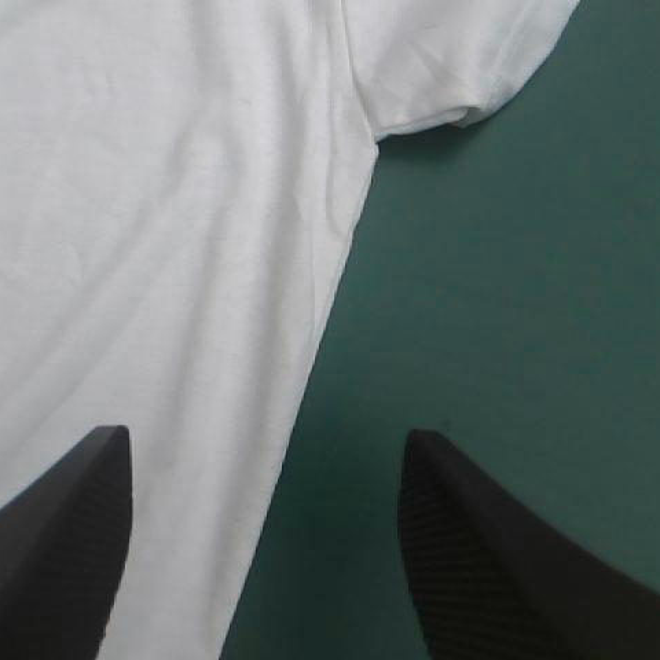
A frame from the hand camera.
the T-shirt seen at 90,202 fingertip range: 159 mm
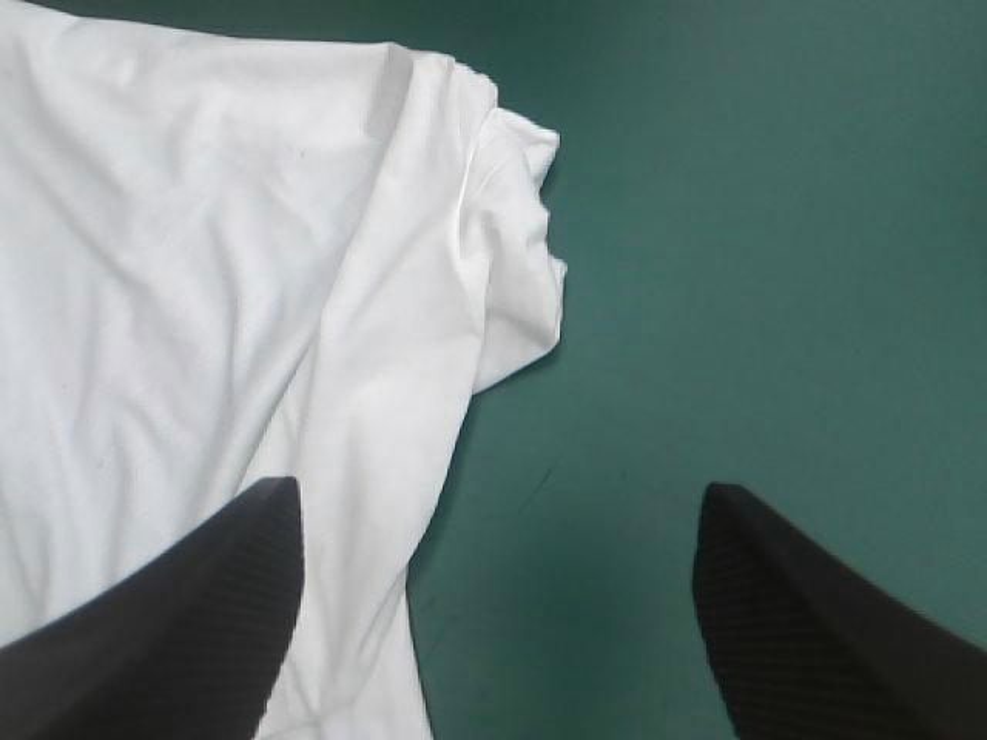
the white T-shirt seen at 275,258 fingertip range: 321 mm
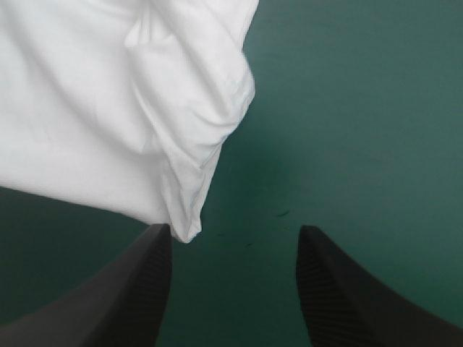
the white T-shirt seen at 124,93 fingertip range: 136 mm
